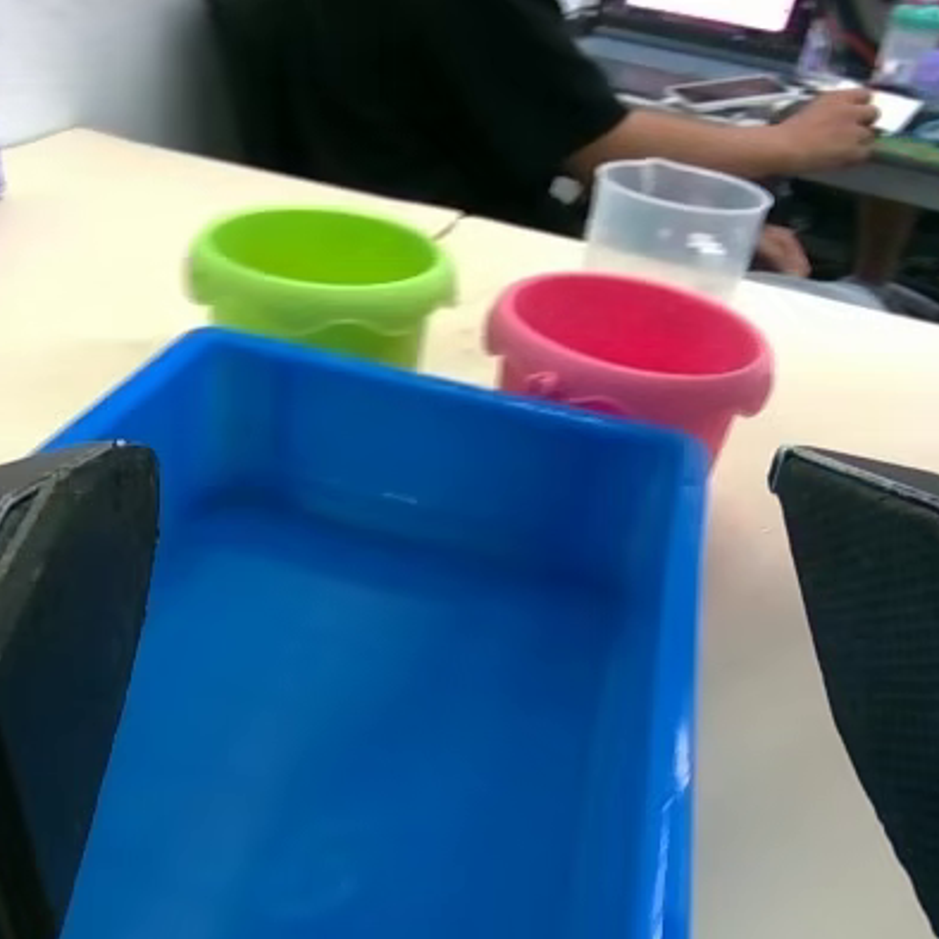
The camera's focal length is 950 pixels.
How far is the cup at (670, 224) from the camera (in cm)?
52.7
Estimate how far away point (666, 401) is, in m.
0.356
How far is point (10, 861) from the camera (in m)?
0.066
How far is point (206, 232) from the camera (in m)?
0.423
